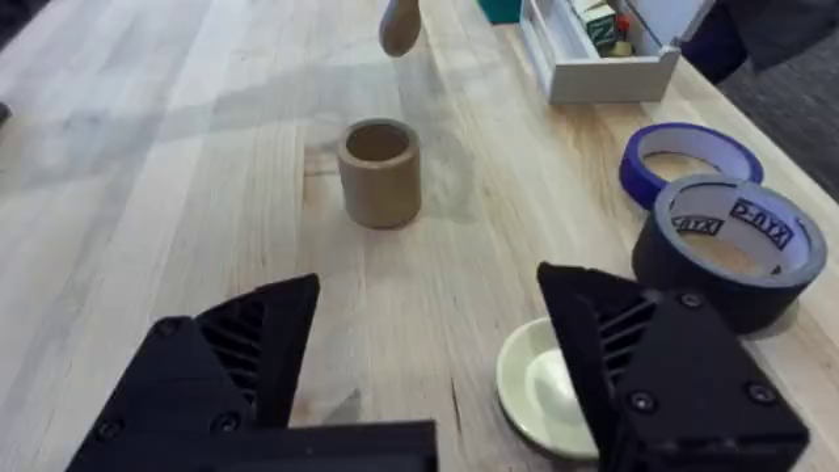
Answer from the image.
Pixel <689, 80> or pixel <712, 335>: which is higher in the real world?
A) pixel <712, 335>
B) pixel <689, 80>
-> A
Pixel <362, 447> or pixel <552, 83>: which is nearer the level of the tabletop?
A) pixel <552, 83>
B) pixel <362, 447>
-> A
